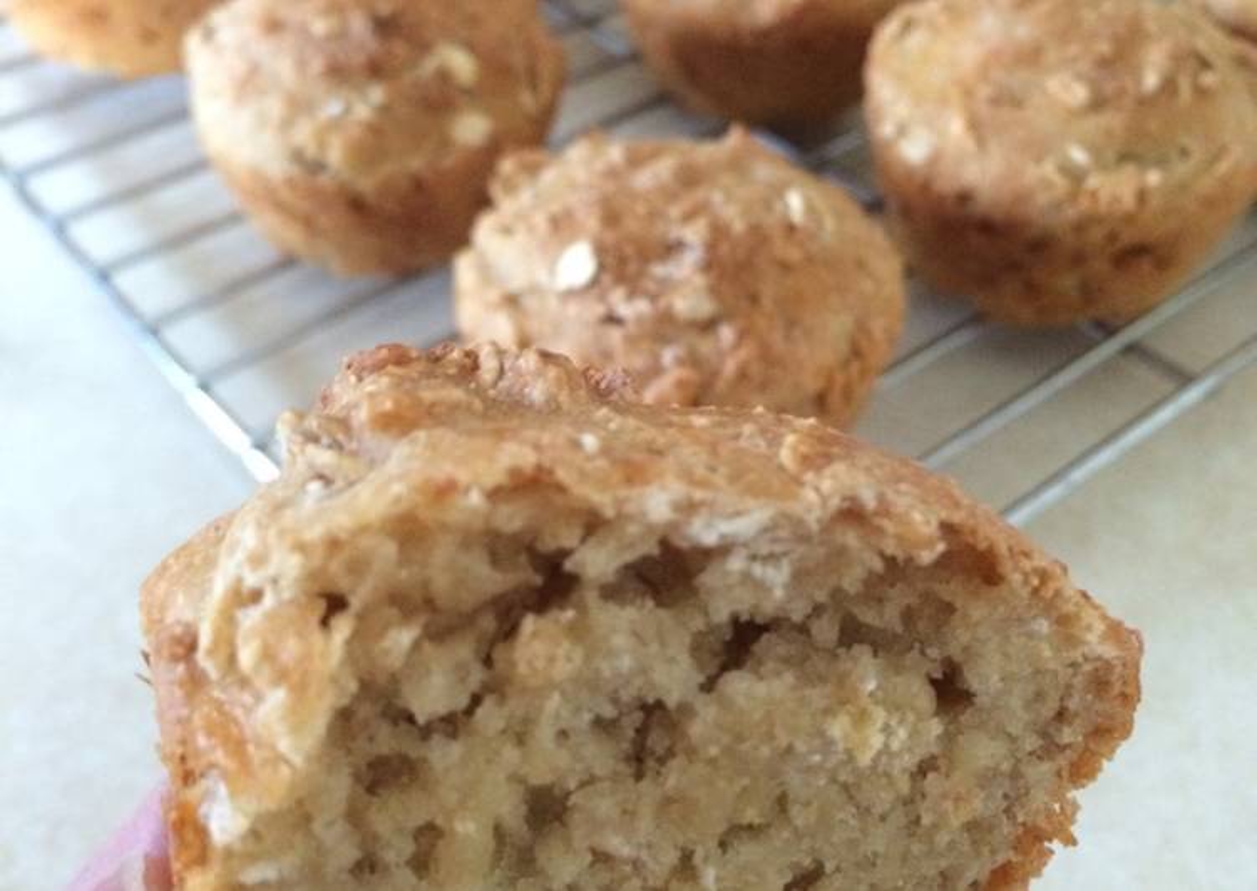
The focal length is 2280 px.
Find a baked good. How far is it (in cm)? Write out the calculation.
Pixel: (688, 273)
Opposite edges: (474, 230), (902, 314)
Apparent size = √((902 − 474)² + (314 − 230)²) = 436 px
Actual size ≈ 6.8 cm
Depth = focal length × actual size / apparent size = 2280 × 6.8 / 436 = 35.6 cm
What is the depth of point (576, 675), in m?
0.215
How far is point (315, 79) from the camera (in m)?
0.393
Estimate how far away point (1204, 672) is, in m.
0.347
